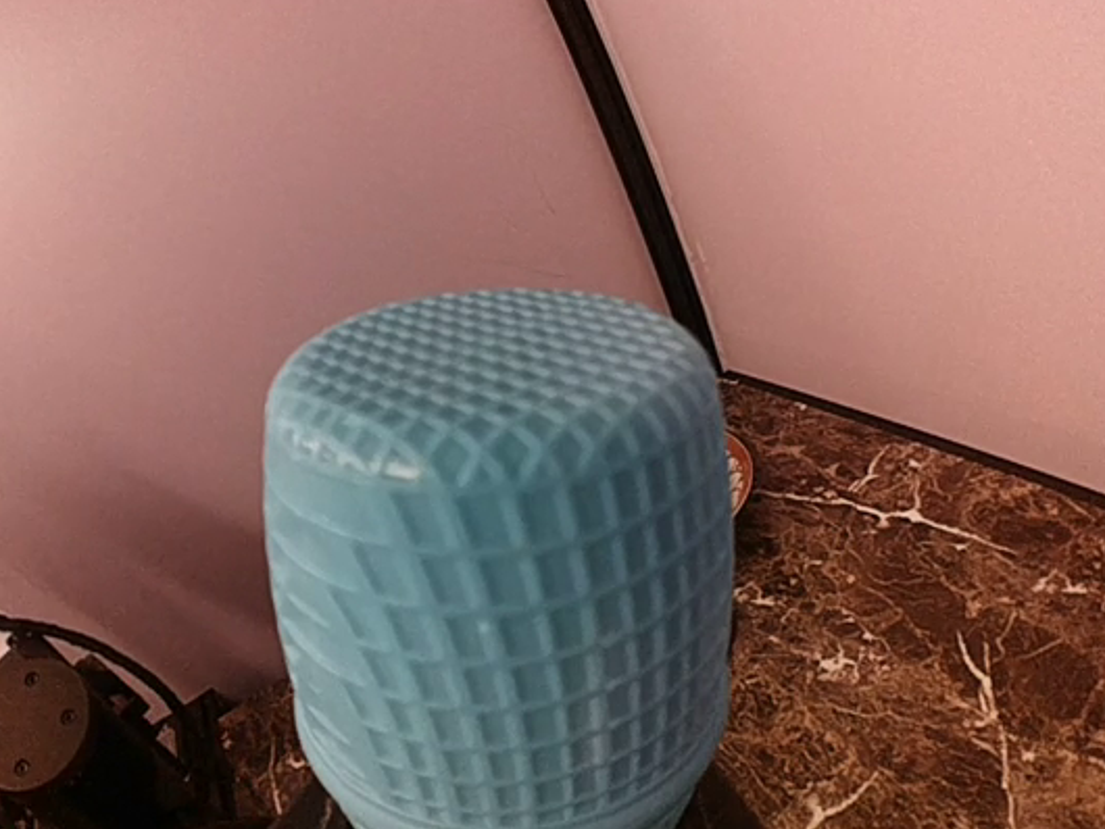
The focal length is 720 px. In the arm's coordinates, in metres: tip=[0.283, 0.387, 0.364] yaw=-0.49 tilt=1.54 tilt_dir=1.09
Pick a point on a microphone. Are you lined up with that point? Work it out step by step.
Microphone: at (501, 590)
Where the gripper would land, going straight down: below the picture
Gap right in the picture ≈ 0.020 m
Gap up in the picture ≈ -0.025 m (measured parallel to the ground, though from here the point appears above the landing spot)
Picture right, in the arm's axes = (cos(yaw), sin(yaw)) = (cos(-0.49), sin(-0.49)) = (0.882, -0.471)
Picture up, in the arm's axes = (-sin(yaw), cos(yaw)) = (0.471, 0.882)
Move = gap right × picture right + gap up × picture up = 0.020 × (0.882, -0.471) + (-0.025) × (0.471, 0.882) = (0.006, -0.031) m
Goal = tip + move = (0.283, 0.387) + (0.006, -0.031) = (0.289, 0.356) m
Length of the move = √(0.006² + (-0.031)²) = 0.032 m
Lined up (within 0.02 m)? 0.032 ≥ 0.02, so no
